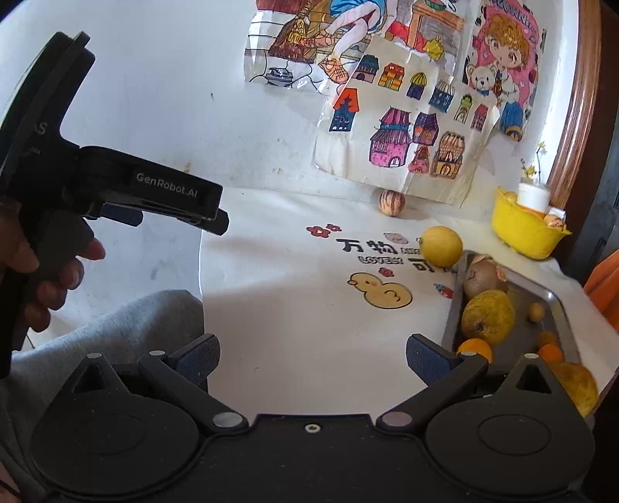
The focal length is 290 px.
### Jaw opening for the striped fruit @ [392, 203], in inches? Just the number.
1.8

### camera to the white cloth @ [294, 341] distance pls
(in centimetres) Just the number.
21.9

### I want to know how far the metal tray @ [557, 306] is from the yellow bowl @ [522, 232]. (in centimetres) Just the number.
20.1

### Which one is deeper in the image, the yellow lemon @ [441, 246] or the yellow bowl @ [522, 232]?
yellow bowl

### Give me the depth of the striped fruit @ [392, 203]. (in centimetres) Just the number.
47.4

